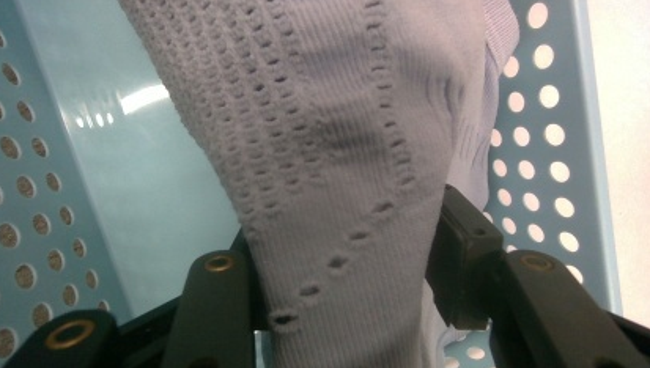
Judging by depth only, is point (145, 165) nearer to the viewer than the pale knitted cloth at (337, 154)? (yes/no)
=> no
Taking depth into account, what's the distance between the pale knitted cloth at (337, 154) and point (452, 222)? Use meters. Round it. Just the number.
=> 0.03
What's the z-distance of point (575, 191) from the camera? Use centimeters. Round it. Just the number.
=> 13
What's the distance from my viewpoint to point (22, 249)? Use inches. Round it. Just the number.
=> 5
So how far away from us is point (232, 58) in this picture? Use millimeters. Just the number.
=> 70
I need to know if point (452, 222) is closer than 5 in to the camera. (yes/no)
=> yes
